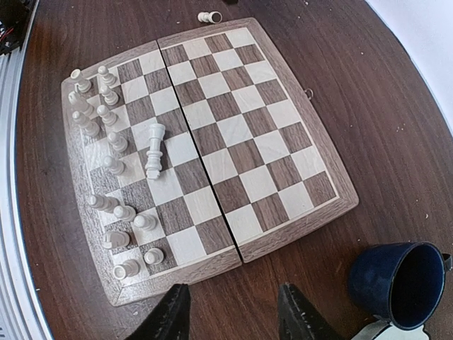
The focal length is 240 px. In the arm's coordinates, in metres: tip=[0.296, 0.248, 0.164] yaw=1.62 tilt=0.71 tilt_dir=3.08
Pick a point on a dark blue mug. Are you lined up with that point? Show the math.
Dark blue mug: at (409, 274)
Going straight down, the gripper lands at: (222, 266)
Offset right in the image ≈ 0.217 m
Offset up in the image ≈ -0.037 m
Image right, in the arm's axes = (cos(yaw), sin(yaw)) = (cos(1.62), sin(1.62)) = (-0.049, 0.999)
Image up, in the arm's axes = (-sin(yaw), cos(yaw)) = (-0.999, -0.049)
Move = offset right × image right + offset up × image up = 0.217 × (-0.049, 0.999) + (-0.037) × (-0.999, -0.049) = (0.026, 0.219) m
Goal = tip + move = (0.296, 0.248) + (0.026, 0.219) = (0.322, 0.467) m
Distance to move = √(0.026² + 0.219²) = 0.221 m
Lined up (within 0.02 m)? 0.221 ≥ 0.02, so no
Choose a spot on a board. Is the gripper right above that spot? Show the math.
Board: at (253, 173)
Going straight down, the gripper lands at: (222, 266)
Offset right in the image ≈ 0.032 m
Offset up in the image ≈ 0.091 m
Image right, in the arm's axes = (cos(yaw), sin(yaw)) = (cos(1.62), sin(1.62)) = (-0.049, 0.999)
Image up, in the arm's axes = (-sin(yaw), cos(yaw)) = (-0.999, -0.049)
Move = offset right × image right + offset up × image up = 0.032 × (-0.049, 0.999) + 0.091 × (-0.999, -0.049) = (-0.092, 0.028) m
Goal = tip + move = (0.296, 0.248) + (-0.092, 0.028) = (0.204, 0.276) m
Distance to move = √((-0.092)² + 0.028²) = 0.096 m
Lined up (within 0.02 m)? 0.096 ≥ 0.02, so no
